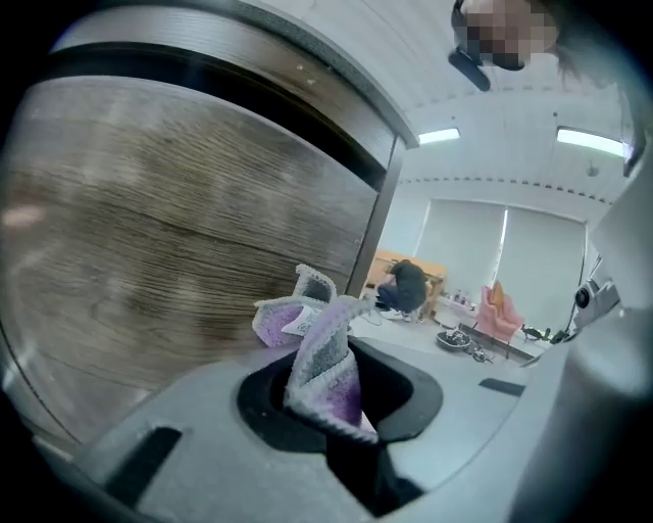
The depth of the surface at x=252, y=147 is 0.070 metres.
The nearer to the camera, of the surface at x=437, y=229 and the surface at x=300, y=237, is the surface at x=300, y=237.
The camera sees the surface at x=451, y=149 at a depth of 1.975 metres.
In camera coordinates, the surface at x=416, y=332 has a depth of 1.655 metres.
